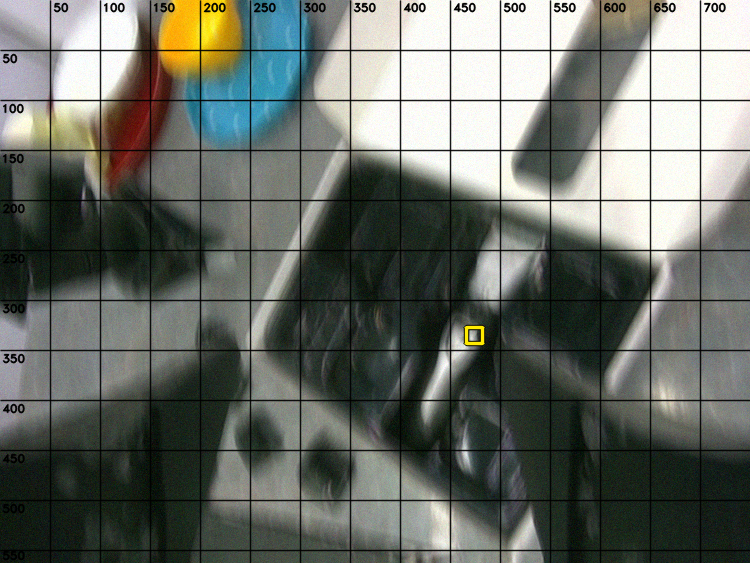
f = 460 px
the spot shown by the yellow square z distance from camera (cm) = 33
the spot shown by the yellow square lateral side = right
